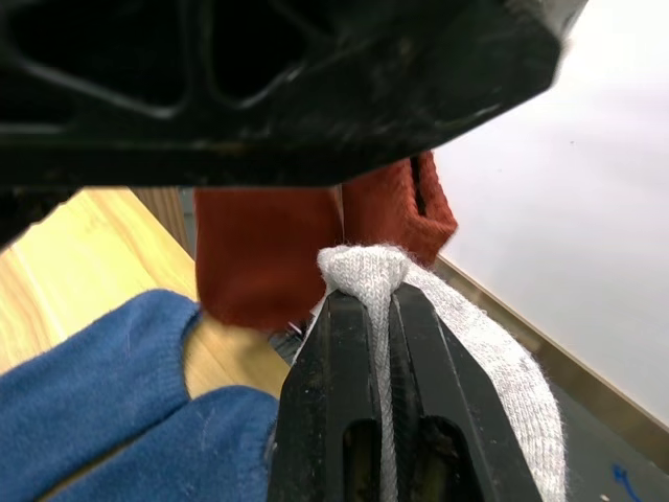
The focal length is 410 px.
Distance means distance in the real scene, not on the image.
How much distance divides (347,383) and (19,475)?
9.46 inches

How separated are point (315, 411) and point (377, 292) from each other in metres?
0.032

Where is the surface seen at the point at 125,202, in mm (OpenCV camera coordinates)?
(-209, -46, 403)

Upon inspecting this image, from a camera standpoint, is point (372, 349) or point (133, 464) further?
point (133, 464)

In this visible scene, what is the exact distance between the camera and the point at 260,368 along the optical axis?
262 mm

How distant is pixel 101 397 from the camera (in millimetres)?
241

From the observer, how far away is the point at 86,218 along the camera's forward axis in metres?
0.384

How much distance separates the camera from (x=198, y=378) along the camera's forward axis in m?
0.257

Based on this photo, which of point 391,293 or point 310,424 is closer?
point 310,424

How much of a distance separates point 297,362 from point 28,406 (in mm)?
247

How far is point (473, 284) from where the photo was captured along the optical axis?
1108mm

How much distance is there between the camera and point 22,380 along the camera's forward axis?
0.243 metres

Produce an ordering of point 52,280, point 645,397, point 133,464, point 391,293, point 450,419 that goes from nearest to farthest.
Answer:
point 450,419
point 391,293
point 133,464
point 52,280
point 645,397

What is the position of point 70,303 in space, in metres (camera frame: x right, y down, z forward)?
(-0.202, 0.042, 0.307)

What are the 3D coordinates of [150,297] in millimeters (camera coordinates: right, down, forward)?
(-131, 35, 287)

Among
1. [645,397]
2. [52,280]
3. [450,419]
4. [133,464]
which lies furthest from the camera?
[645,397]

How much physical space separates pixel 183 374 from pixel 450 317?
21.4 cm

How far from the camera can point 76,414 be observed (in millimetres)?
233

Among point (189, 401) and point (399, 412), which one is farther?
point (189, 401)

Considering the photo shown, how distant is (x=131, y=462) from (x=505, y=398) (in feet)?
0.696

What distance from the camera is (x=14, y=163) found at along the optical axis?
0.064 metres

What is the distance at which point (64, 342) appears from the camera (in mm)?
264
